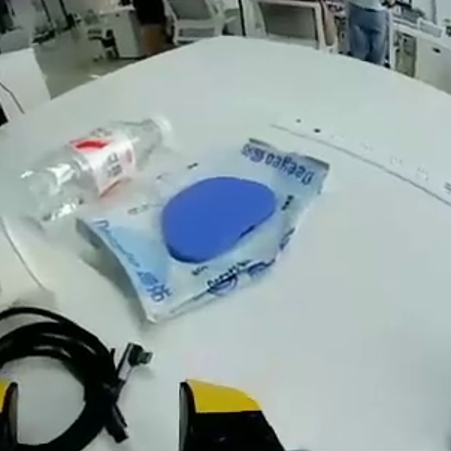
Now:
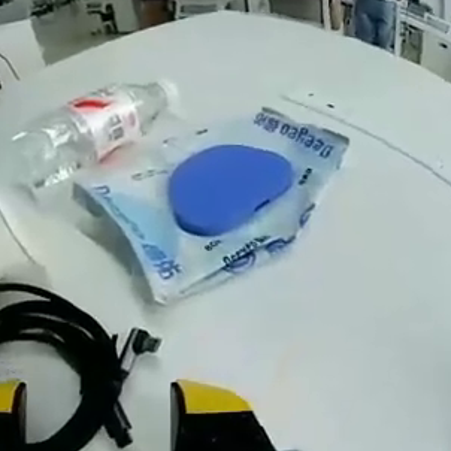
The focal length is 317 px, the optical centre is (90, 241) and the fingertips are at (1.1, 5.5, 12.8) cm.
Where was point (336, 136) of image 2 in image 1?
[317, 163]
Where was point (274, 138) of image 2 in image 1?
[259, 167]
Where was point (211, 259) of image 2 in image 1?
[198, 282]
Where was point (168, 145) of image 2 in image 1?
[161, 180]
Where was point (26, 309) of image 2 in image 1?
[37, 330]
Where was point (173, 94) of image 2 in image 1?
[167, 130]
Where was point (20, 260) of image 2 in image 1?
[31, 287]
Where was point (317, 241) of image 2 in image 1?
[300, 260]
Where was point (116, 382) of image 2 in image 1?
[114, 389]
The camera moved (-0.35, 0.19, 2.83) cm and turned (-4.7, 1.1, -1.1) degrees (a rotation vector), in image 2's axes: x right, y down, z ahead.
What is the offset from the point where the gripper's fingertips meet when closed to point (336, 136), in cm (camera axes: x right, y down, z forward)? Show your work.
In image 1: (317, 163)
Lens distortion: too large to triangulate
Depth ~ 19.4 cm
Right of the camera ~ 20.6 cm
Down from the camera ~ -8.7 cm
From the fingertips = (right, down, depth) - fingertips = (20.6, -8.7, 19.4) - (1.1, 5.5, 12.8) = (19.5, -14.2, 6.6) cm
If I closed now, would that point be between the fingertips? no
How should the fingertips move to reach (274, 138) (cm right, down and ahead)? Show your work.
In image 1: (259, 167)
Lens distortion: too large to triangulate
Depth ~ 23.7 cm
Right of the camera ~ 16.3 cm
Down from the camera ~ -9.2 cm
From the fingertips = (right, down, depth) - fingertips = (16.3, -9.2, 23.7) - (1.1, 5.5, 12.8) = (15.2, -14.7, 10.9) cm
If I closed now, would that point be between the fingertips? no
